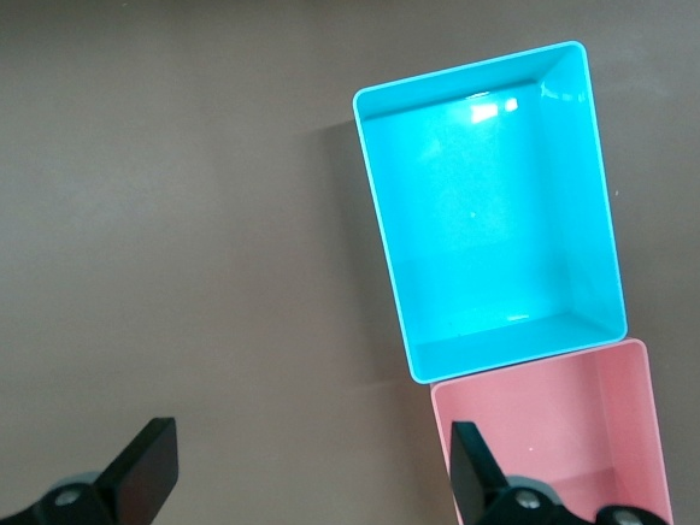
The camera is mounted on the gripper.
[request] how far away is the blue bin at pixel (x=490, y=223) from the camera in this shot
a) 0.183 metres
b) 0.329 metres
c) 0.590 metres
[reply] c
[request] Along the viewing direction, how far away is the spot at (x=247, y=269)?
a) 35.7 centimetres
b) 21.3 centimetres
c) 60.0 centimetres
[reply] c
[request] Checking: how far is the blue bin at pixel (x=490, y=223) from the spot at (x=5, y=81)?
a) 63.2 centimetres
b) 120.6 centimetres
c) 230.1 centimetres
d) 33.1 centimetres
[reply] a
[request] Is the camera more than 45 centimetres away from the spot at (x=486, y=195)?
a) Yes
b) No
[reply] a
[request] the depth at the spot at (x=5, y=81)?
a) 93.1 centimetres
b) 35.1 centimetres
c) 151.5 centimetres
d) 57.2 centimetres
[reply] d
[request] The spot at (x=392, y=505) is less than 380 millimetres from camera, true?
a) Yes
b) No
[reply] b
